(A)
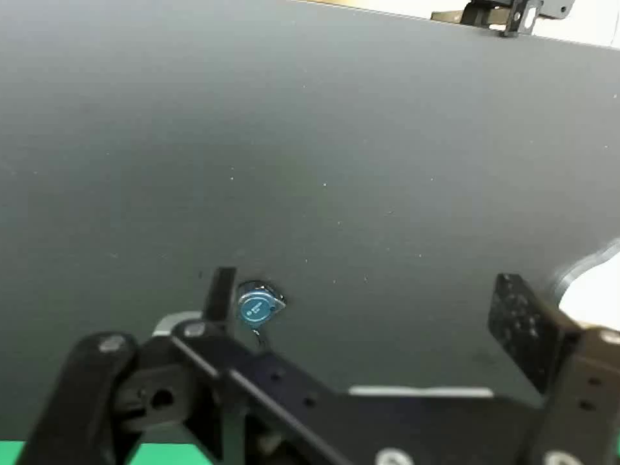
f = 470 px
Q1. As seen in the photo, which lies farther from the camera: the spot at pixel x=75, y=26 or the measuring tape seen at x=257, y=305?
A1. The measuring tape seen at x=257, y=305.

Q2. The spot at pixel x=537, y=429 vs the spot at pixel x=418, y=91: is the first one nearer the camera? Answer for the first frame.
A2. Yes.

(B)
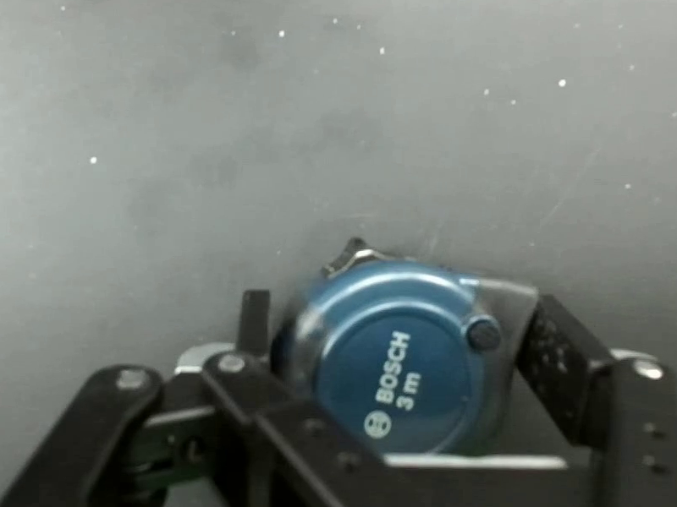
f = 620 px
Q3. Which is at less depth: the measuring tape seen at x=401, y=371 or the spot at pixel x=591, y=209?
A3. The measuring tape seen at x=401, y=371.

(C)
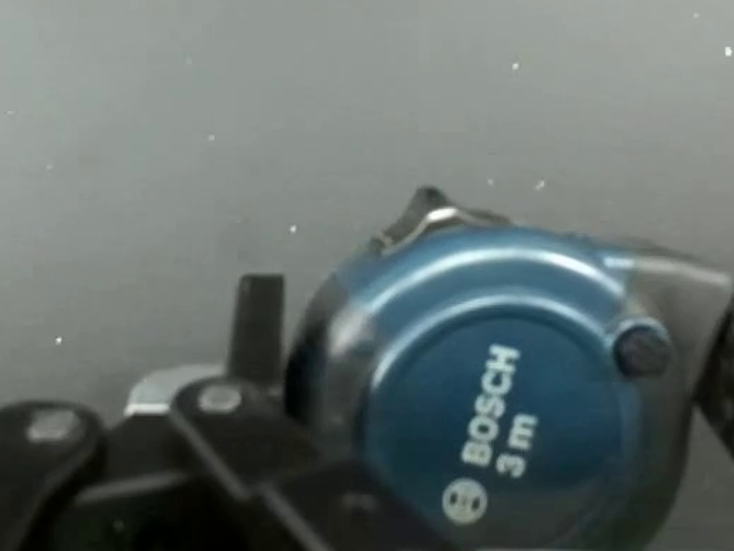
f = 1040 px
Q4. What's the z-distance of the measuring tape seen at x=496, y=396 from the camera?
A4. 0.153 meters.

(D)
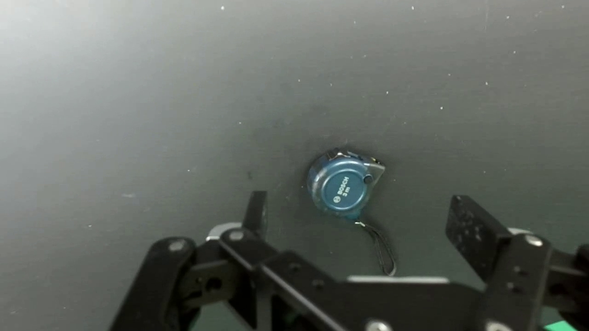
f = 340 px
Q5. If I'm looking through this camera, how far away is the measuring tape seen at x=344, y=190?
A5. 0.305 meters.

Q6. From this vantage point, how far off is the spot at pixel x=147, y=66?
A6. 0.284 meters.

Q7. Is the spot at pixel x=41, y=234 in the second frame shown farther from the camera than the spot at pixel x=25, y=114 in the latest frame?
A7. No.

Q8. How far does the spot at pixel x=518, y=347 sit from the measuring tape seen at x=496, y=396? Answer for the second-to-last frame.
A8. 0.008 meters.

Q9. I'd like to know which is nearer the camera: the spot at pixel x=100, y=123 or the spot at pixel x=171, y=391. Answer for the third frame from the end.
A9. The spot at pixel x=171, y=391.

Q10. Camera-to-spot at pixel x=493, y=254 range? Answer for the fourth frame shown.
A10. 0.127 meters.

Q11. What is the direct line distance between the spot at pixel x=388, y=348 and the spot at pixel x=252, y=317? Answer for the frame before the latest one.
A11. 0.020 meters.

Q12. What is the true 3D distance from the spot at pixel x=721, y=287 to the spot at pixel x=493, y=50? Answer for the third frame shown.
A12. 0.109 meters.

